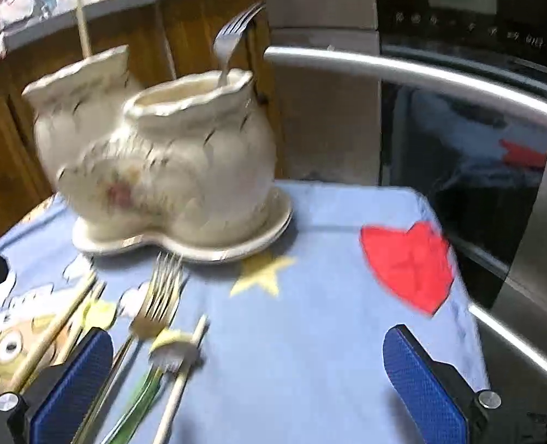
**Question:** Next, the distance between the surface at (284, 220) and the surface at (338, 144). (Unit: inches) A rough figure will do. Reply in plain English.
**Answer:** The distance of the surface at (284, 220) from the surface at (338, 144) is about 10in.

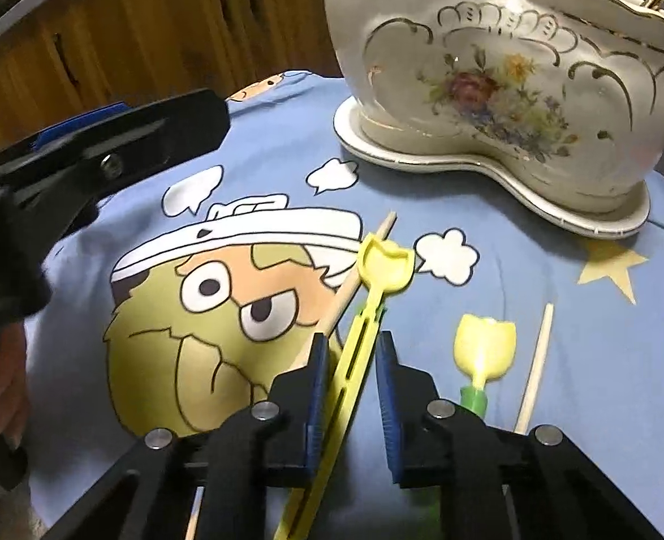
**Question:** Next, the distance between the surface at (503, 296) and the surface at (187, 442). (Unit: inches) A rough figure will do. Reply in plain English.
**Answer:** The distance of the surface at (503, 296) from the surface at (187, 442) is about 5in.

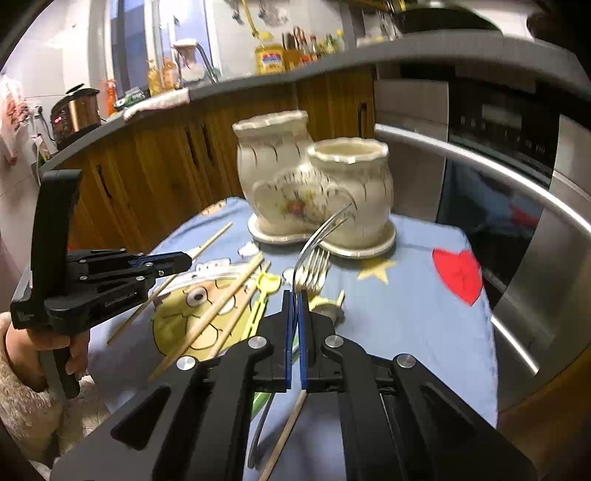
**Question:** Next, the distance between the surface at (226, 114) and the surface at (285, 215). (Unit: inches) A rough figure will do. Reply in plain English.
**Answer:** The distance of the surface at (226, 114) from the surface at (285, 215) is about 28in.

